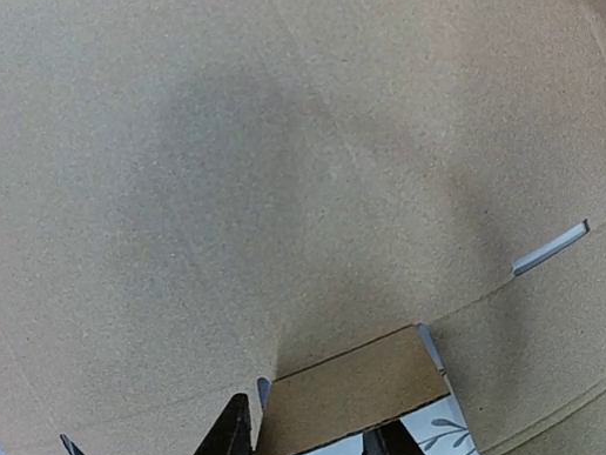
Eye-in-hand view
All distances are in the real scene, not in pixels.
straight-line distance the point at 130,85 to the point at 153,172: 3 cm.
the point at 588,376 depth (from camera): 11 cm.
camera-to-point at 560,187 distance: 10 cm.
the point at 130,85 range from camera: 11 cm.
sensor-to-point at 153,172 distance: 11 cm.
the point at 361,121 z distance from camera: 10 cm.
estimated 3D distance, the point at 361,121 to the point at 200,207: 5 cm.
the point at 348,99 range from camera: 10 cm.
